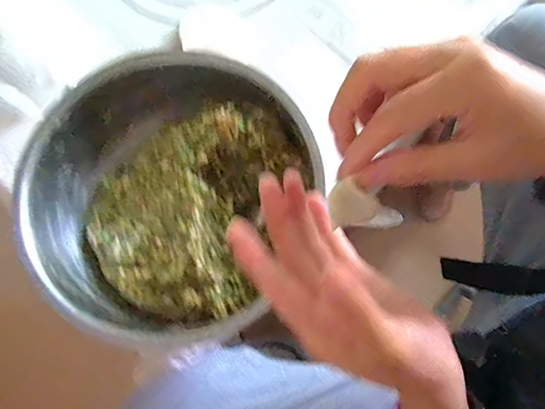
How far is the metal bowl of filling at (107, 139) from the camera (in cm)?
39.9
